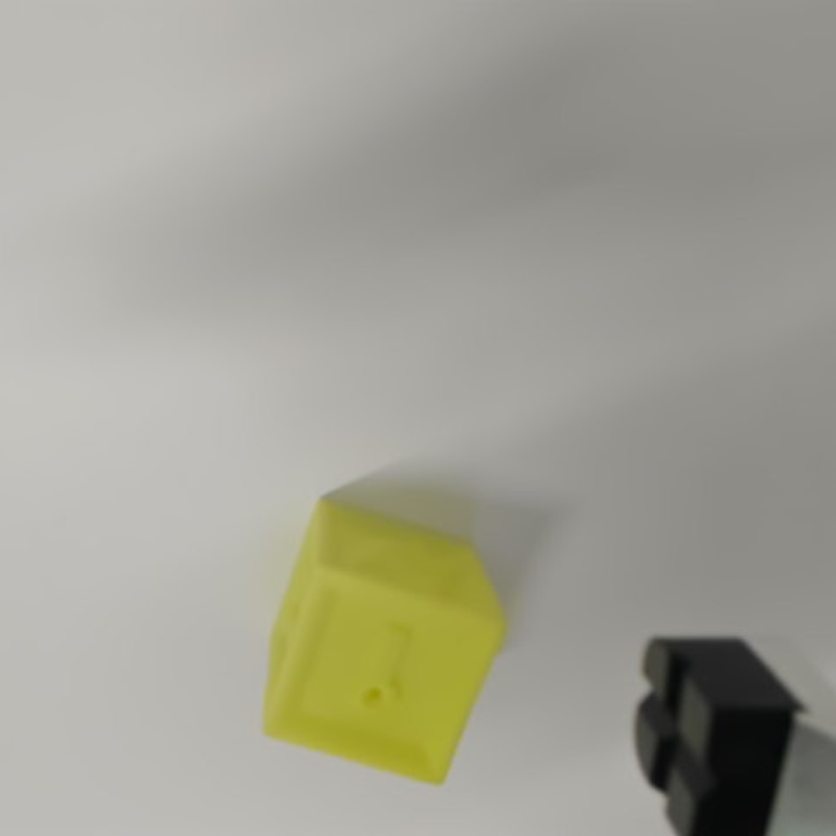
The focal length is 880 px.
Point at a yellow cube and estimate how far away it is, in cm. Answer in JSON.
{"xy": [391, 622], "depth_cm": 24.1}
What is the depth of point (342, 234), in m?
0.266
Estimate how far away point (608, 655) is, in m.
0.305
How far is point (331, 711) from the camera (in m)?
0.249
